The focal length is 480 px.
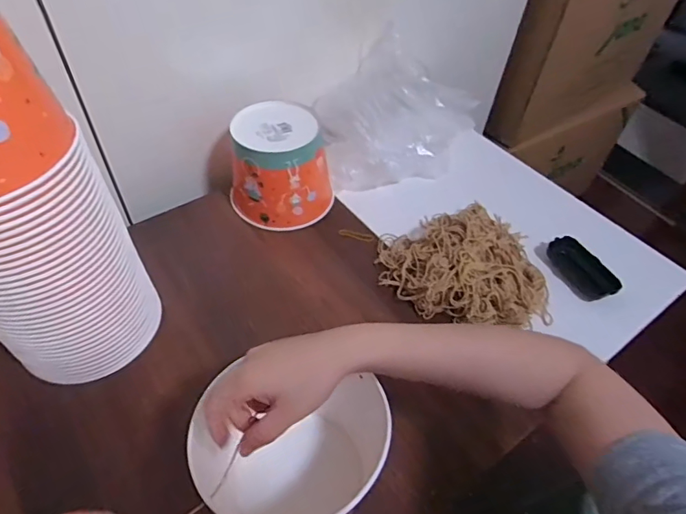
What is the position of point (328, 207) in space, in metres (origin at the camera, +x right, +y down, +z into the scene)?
(-0.023, -0.080, 0.774)

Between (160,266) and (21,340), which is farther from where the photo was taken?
(160,266)

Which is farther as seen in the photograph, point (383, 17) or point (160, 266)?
point (383, 17)

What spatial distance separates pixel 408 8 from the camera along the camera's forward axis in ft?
3.877

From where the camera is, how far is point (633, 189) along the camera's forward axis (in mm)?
2434

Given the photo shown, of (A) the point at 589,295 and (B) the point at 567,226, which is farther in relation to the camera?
(B) the point at 567,226

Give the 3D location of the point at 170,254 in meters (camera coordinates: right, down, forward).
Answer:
(-0.248, -0.003, 0.696)

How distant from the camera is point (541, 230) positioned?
2.907ft

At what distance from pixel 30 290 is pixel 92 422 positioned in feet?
0.550

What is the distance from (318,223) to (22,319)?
40.2 cm

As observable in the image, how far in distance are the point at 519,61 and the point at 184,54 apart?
850mm

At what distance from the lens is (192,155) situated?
0.880 meters

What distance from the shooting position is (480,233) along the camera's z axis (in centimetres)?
66.0

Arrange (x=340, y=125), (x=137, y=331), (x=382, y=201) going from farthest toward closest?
(x=382, y=201) → (x=340, y=125) → (x=137, y=331)

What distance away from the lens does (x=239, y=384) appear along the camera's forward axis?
355mm

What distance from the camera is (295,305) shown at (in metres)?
0.654

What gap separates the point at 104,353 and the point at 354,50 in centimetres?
62.0

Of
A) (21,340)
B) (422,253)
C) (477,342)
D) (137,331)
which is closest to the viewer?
(477,342)

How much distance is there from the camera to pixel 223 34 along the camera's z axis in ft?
2.664

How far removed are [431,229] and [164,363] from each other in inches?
15.64

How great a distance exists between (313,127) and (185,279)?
0.286 m

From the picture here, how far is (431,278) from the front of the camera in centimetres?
63.2

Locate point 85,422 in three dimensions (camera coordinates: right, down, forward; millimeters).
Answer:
(-284, 182, 534)
